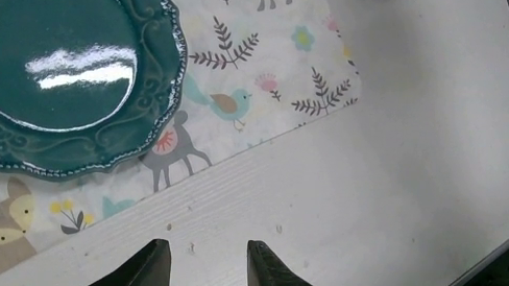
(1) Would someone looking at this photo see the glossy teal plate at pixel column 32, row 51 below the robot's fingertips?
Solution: No.
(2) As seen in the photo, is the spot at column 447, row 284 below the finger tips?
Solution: Yes.
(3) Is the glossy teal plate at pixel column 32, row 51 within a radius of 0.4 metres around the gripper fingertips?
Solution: Yes.
